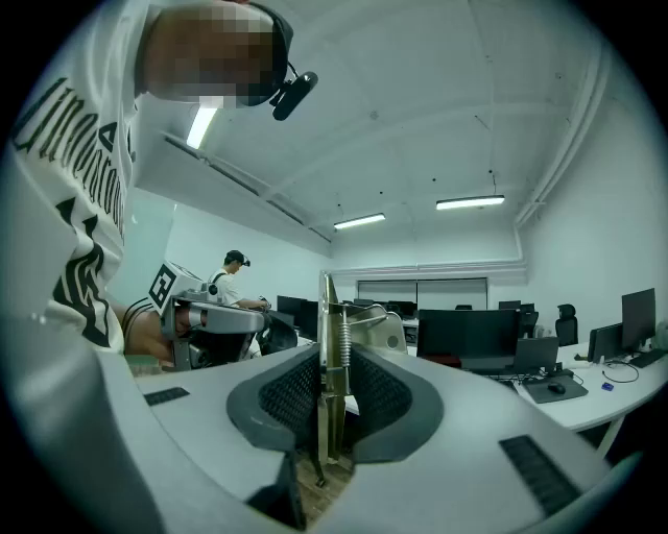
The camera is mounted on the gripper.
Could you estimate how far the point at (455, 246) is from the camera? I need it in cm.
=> 337.8 cm.
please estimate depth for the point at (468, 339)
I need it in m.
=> 0.712 m.
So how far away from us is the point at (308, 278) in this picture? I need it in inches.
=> 169.5 in.
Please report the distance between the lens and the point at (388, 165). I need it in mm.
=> 2420 mm.
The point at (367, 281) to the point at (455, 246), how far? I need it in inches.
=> 102.5 in.
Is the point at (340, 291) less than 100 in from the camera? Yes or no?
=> No.
